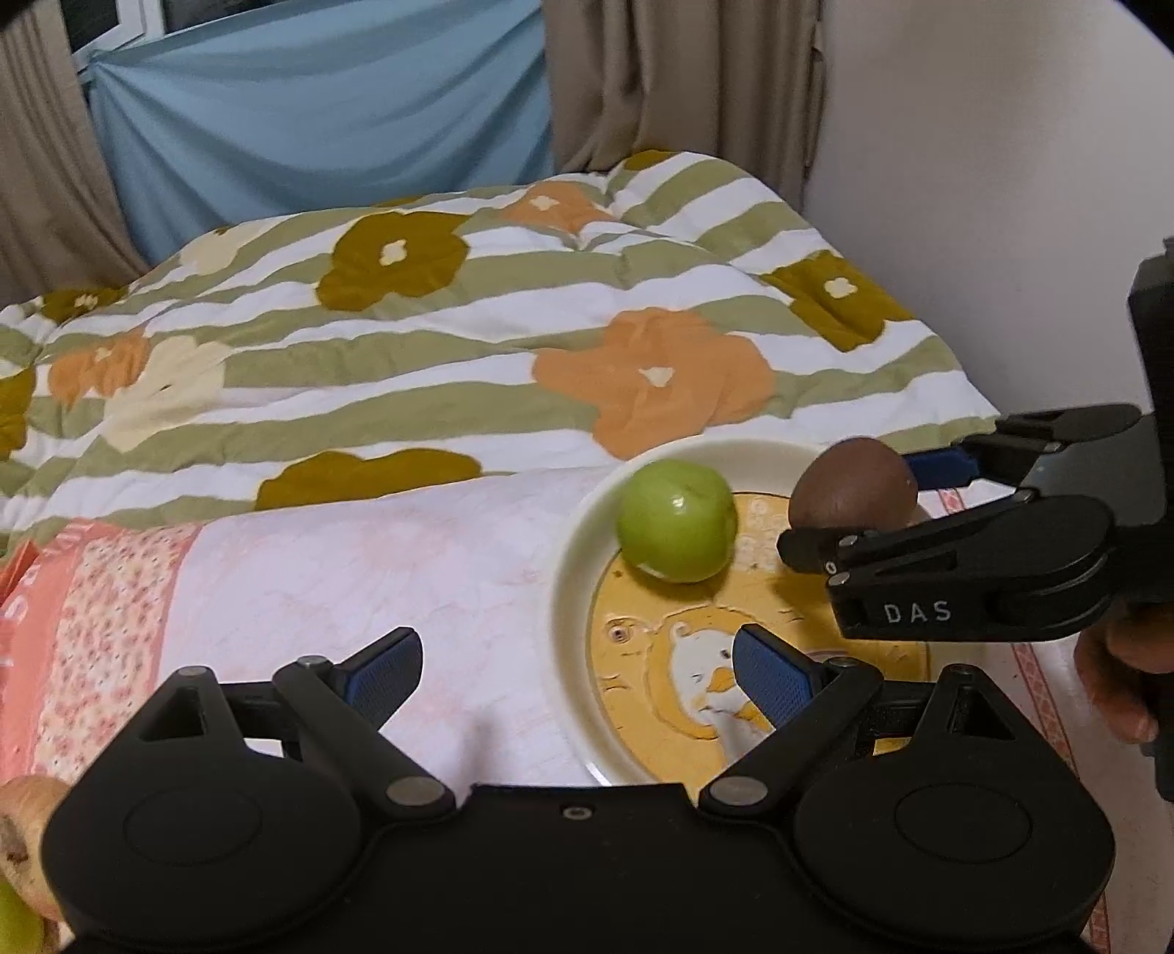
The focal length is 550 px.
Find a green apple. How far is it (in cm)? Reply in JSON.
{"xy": [679, 518], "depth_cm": 21.7}
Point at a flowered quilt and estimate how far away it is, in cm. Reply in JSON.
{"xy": [593, 319], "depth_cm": 67.6}
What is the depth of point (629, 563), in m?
0.25
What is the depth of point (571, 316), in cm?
67.5
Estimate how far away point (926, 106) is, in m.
0.65
